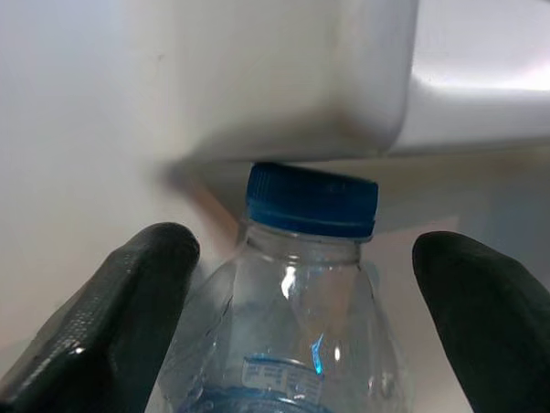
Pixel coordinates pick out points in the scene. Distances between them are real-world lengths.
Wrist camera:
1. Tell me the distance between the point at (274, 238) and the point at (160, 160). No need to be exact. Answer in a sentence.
The vector from the point at (274, 238) to the point at (160, 160) has a length of 0.04 meters.
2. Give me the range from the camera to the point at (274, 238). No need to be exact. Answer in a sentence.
The depth at the point at (274, 238) is 0.09 meters.
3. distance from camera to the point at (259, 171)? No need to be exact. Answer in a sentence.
From where the picture was taken, the point at (259, 171) is about 0.08 meters away.
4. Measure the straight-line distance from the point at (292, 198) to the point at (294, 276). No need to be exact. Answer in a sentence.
The point at (292, 198) and the point at (294, 276) are 0.02 meters apart.
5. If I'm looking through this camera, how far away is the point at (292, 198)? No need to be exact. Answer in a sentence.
The point at (292, 198) is at a depth of 0.08 meters.
